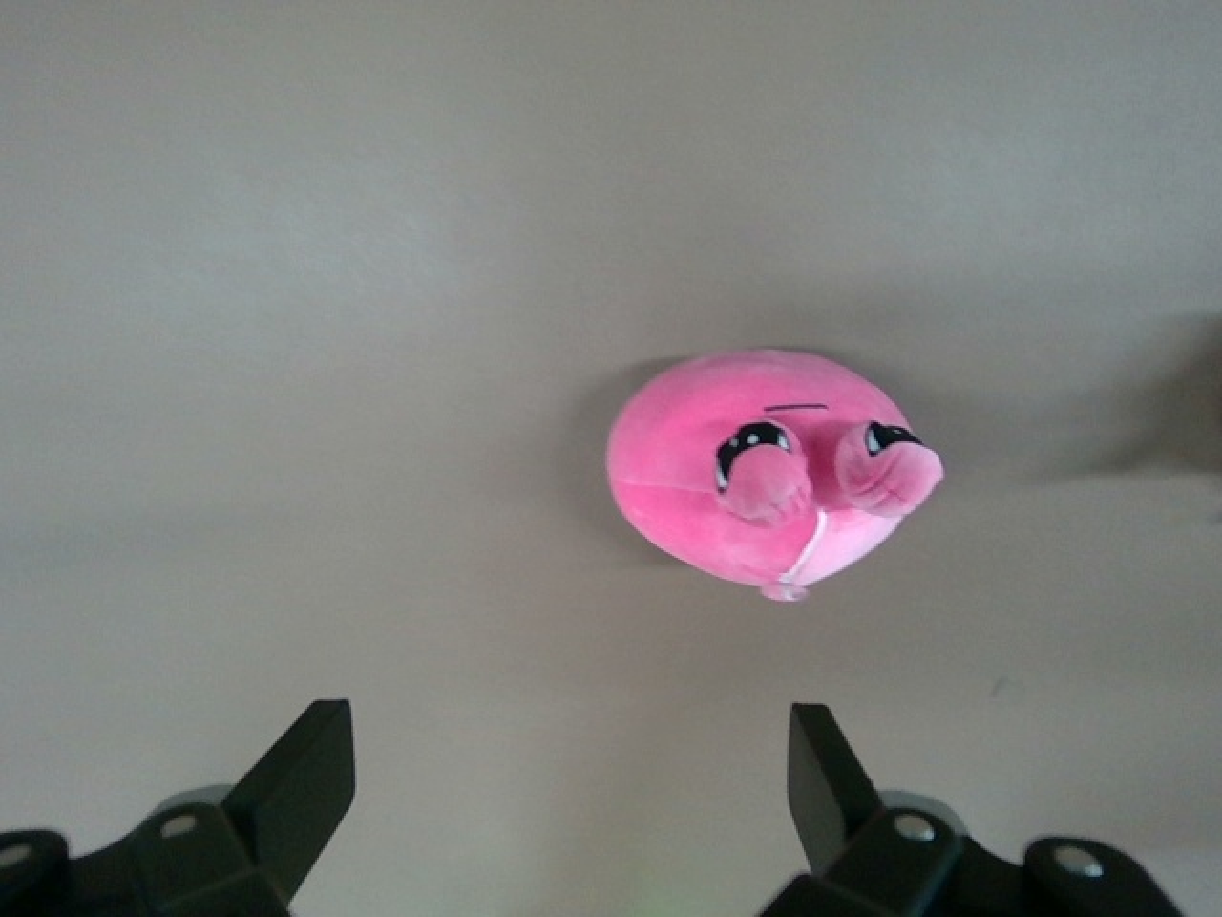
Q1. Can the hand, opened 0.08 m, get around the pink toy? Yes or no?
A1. No

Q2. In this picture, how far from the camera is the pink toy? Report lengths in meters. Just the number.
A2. 0.346

